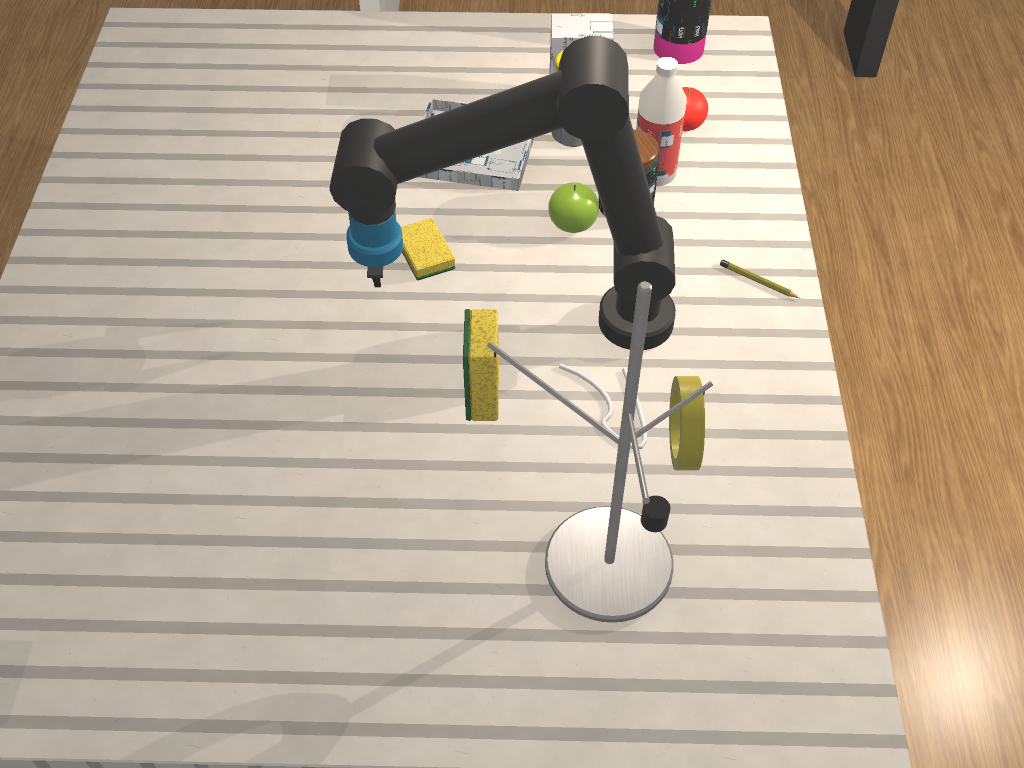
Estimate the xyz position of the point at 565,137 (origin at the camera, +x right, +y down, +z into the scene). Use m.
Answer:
(0.085, -0.392, 1.852)

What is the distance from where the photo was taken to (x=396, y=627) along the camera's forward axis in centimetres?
135.0

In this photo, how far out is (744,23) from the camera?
6.813 ft

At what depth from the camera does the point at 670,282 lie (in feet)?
4.941

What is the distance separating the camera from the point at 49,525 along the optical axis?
143.5cm

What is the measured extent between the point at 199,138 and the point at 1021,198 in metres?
1.929

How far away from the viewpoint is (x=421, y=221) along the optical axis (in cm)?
173.1

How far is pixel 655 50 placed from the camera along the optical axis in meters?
2.019

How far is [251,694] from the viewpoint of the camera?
1.299m

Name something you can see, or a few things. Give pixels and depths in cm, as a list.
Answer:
- cap (655, 514): 101.8 cm
- pencil (758, 279): 167.9 cm

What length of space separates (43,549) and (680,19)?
1282 millimetres

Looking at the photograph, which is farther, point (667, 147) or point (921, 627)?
point (921, 627)

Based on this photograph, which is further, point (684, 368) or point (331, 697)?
point (684, 368)

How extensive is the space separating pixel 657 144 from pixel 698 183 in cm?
15.3

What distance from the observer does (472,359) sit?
3.964 ft

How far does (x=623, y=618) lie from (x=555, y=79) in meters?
0.620

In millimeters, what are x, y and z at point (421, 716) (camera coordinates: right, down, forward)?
(-100, 367, 1283)

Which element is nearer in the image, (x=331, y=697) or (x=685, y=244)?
(x=331, y=697)
